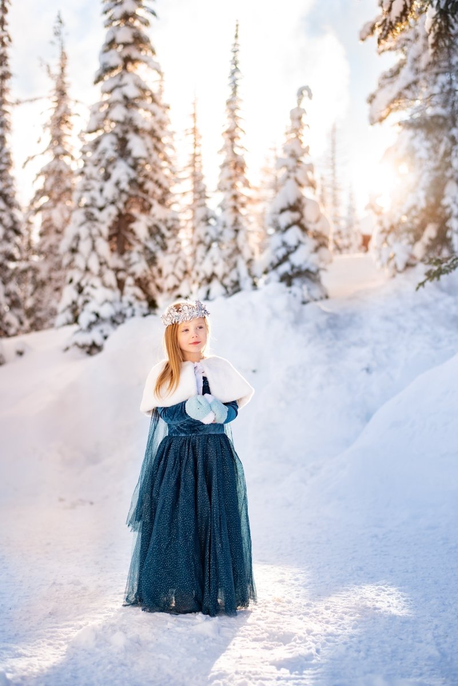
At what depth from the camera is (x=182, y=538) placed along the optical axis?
4.31 m

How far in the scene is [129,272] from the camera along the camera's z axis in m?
17.4

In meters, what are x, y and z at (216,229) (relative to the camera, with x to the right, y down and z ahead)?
(-0.53, -4.81, 23.73)

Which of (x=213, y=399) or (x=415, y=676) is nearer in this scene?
(x=415, y=676)

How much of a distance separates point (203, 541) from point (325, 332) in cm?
1035

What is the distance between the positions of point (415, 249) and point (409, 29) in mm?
5845

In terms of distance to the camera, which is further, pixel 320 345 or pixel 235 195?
pixel 235 195

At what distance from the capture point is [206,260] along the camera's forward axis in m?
21.4

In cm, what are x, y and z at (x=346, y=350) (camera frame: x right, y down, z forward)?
(279, 17, 1333)

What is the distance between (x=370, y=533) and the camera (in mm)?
6355

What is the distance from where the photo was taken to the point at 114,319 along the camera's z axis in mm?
17078

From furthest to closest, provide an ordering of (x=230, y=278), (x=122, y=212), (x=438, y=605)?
(x=230, y=278), (x=122, y=212), (x=438, y=605)

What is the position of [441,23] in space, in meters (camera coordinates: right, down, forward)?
(3.55, -5.36, 9.38)

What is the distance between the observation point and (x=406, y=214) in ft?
51.9

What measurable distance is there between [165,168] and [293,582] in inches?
659

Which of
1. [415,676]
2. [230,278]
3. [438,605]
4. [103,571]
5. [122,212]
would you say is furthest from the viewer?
[230,278]

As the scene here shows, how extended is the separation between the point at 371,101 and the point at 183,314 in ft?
49.1

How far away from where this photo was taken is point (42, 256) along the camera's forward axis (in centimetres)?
2506

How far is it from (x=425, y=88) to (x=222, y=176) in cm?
948

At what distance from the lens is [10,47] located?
22922 mm

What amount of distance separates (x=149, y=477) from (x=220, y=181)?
1981 centimetres

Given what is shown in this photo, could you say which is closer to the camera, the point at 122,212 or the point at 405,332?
the point at 405,332

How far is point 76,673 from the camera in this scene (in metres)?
3.27
